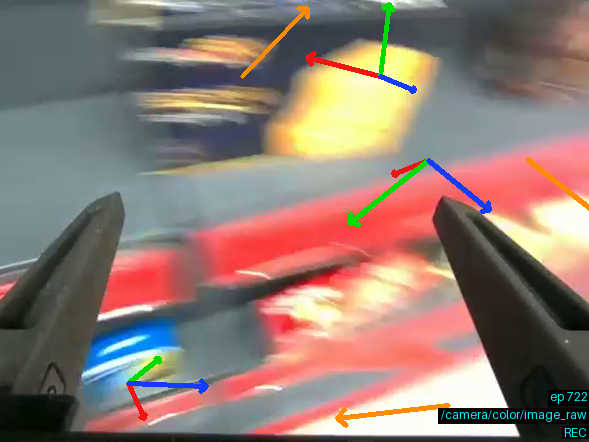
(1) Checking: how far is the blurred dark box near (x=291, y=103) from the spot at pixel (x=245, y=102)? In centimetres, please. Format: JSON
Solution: {"result_cm": 2.8}
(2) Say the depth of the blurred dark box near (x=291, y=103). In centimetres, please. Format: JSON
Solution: {"result_cm": 23.8}
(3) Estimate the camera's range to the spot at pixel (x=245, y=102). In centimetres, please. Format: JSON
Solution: {"result_cm": 22.7}
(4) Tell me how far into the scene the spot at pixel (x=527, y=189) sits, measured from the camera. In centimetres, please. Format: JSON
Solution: {"result_cm": 32.9}
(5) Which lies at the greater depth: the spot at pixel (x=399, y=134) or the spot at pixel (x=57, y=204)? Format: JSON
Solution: {"result": "spot at pixel (x=399, y=134)"}
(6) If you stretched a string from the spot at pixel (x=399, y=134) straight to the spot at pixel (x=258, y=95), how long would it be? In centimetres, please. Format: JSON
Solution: {"result_cm": 12.2}
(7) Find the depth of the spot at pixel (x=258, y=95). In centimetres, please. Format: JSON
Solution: {"result_cm": 22.6}
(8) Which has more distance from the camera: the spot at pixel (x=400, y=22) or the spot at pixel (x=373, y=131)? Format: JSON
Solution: {"result": "spot at pixel (x=373, y=131)"}
